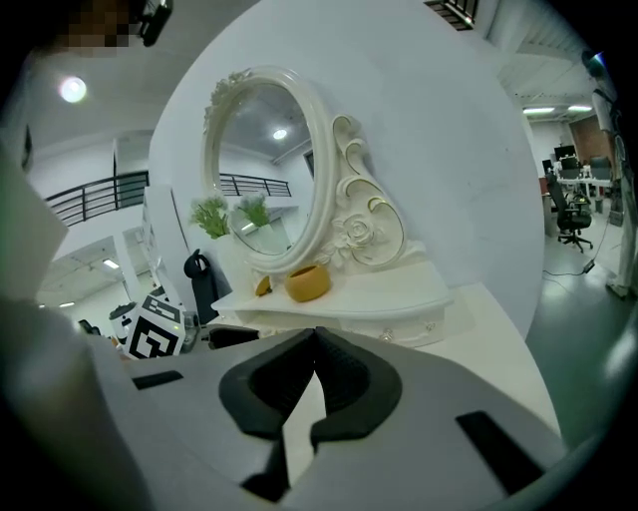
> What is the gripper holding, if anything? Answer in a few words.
Nothing
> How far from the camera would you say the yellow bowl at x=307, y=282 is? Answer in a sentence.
The depth is 28.4 cm.
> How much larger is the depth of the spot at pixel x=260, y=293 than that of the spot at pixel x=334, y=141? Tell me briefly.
About 17.4 cm.
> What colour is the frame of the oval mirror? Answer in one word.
White
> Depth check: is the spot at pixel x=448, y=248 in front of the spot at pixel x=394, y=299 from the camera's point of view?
nope
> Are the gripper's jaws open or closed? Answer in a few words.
Closed, tips together
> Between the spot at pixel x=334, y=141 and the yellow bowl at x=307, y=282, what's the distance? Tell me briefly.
About 27.8 cm apart.
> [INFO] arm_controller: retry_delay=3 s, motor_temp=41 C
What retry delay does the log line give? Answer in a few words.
3 s
